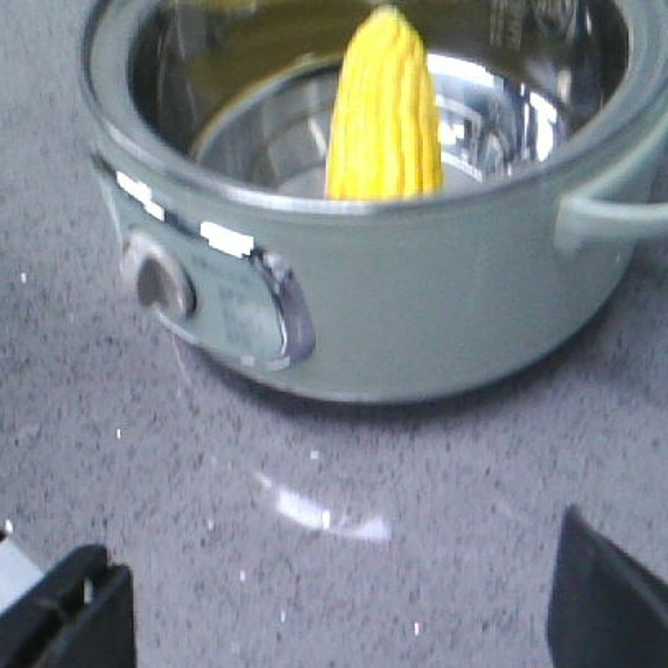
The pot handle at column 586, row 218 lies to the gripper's right.
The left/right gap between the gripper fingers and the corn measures 2.2 centimetres right.
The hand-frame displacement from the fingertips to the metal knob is 6.9 centimetres left, 0.1 centimetres up and 20.7 centimetres forward.
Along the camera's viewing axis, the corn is 34.0 centimetres out.
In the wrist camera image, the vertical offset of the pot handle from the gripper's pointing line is 2.5 centimetres up.
